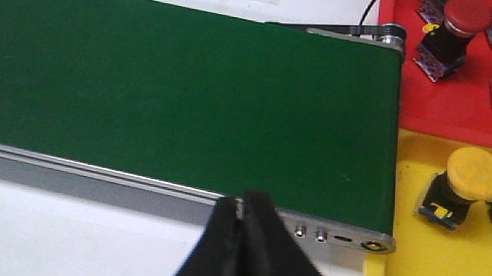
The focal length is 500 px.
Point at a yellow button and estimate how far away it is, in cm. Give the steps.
Location: (475, 172)
Edges: (476, 148), (476, 199)
Span in the image = 199 − 148 = 51 px
Actual span ≈ 3.5 cm
Distance = focal length × actual span ÷ span in the image = 500 × 3.5 ÷ 51 = 34.3 cm
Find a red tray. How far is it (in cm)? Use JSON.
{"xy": [452, 108], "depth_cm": 44.4}
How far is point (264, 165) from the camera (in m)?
0.334
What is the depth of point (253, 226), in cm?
9.5
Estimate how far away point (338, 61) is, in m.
0.382
